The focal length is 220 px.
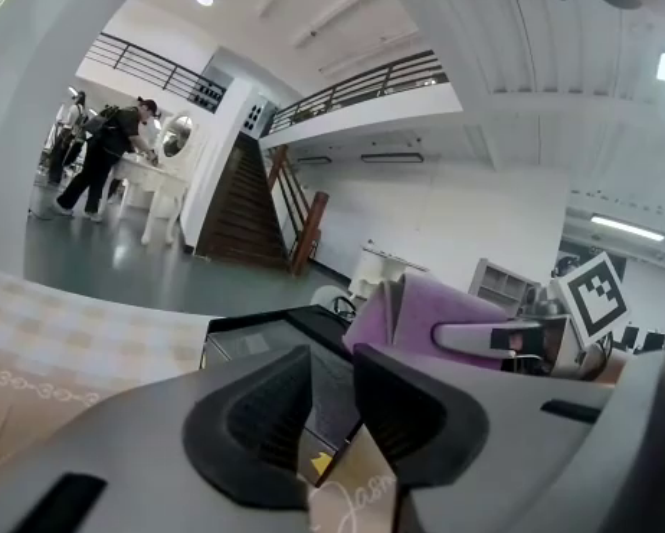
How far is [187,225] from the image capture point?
7.391ft

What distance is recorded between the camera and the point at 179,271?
1.669m

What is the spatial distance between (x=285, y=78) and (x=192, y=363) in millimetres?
6503

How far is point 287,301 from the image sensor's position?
209.3cm

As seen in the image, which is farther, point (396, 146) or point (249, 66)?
point (249, 66)

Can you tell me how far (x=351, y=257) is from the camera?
367.4 centimetres

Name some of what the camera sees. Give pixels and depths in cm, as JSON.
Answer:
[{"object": "box", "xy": [259, 339], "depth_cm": 27.9}]

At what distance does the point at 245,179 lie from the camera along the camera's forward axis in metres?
3.630

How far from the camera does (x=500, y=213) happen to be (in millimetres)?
2270

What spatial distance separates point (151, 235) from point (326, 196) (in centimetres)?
224.5

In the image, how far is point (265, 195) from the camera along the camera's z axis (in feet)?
12.407

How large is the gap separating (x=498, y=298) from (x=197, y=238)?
322.3 cm

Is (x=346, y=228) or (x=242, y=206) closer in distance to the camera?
(x=242, y=206)

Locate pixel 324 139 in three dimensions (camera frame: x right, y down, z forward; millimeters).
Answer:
(-139, -2188, 3349)

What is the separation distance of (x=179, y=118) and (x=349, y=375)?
10.319ft

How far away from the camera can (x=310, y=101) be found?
397.5 centimetres

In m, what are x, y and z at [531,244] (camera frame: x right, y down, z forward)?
(2.337, -0.199, 2.015)

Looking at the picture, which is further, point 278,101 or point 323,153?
point 278,101
